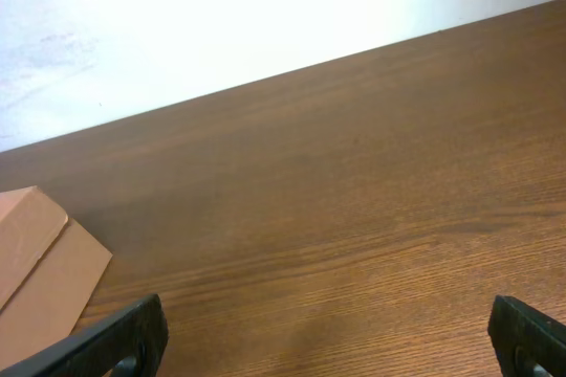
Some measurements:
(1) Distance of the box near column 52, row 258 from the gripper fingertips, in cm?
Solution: 29.5
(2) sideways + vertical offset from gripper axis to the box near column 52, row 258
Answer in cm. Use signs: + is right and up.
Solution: -23.1, -9.8
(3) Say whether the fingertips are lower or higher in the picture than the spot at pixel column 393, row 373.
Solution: higher
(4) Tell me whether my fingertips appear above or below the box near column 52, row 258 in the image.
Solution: below
